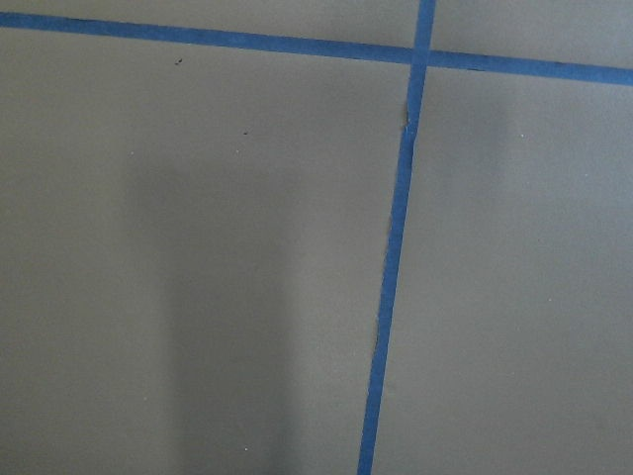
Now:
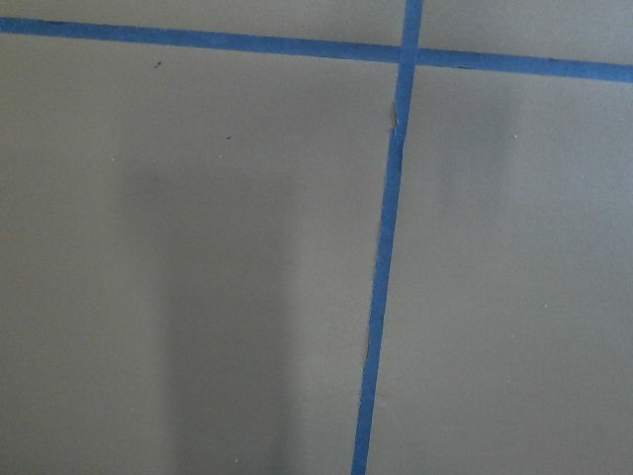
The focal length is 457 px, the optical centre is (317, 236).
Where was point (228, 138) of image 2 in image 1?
[245, 133]
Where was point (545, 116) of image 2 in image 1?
[551, 117]
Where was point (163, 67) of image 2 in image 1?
[184, 65]
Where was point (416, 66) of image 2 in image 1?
[428, 67]
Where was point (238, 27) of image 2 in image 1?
[257, 27]
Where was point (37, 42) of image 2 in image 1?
[62, 38]
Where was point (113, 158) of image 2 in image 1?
[133, 152]
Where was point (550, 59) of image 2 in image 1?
[556, 63]
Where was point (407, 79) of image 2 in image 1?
[419, 80]
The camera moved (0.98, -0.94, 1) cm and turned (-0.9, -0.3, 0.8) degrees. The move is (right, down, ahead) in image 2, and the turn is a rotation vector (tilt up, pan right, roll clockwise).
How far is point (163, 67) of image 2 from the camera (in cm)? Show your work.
Same point in image 1: (184, 65)
Lens distortion: small
With the camera's turn undone = (184, 65) rotated by (0.9, 0.3, -0.8) degrees = (183, 59)
Parallax in x = 183 - 163 = 20 px
Pixels from centre = 183 - 317 = -134 px
Depth = (focal length × move right - pixels from centre × move ahead) / parallax = (457 × 0.98 - (-134) × 1) / 20 = (447.86 - (-134)) / 20 = 581.86 / 20 = 29.1 cm
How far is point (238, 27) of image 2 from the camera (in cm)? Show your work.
Same point in image 1: (257, 27)
Lens distortion: small
With the camera's turn undone = (257, 27) rotated by (0.9, 0.3, -0.8) degrees = (256, 19)
Parallax in x = 256 - 238 = 18 px
Pixels from centre = 256 - 317 = -61 px
Depth = (focal length × move right - pixels from centre × move ahead) / parallax = (457 × 0.98 - (-61) × 1) / 18 = (447.86 - (-61)) / 18 = 508.86 / 18 = 28.3 cm
